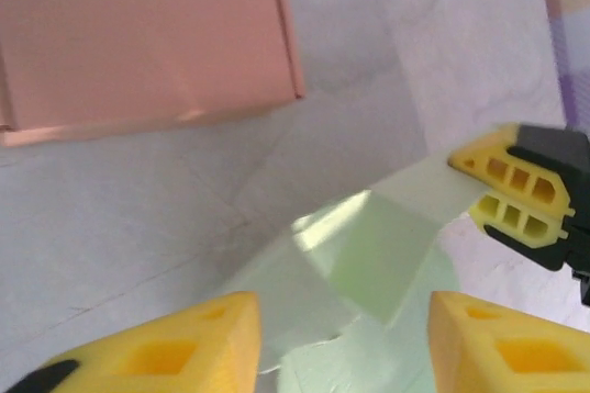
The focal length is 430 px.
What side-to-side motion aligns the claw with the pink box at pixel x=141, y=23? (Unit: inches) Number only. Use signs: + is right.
-3.8
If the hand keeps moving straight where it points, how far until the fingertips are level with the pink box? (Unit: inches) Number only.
5.7
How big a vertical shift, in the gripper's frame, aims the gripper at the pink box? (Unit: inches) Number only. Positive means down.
-1.5
